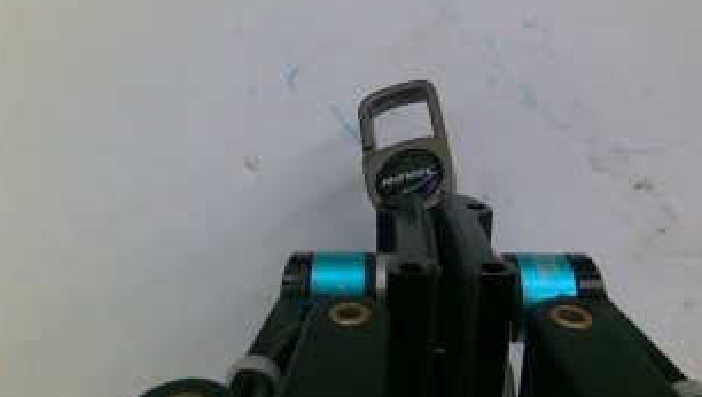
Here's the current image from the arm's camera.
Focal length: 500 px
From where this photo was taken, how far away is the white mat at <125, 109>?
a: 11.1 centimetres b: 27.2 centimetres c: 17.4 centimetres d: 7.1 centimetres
c
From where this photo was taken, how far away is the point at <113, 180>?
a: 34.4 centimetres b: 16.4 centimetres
b
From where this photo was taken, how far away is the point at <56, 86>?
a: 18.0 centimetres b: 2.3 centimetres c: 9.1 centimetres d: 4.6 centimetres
a
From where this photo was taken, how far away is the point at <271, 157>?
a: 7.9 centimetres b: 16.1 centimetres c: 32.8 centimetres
b
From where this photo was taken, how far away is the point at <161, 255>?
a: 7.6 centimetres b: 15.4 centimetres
b
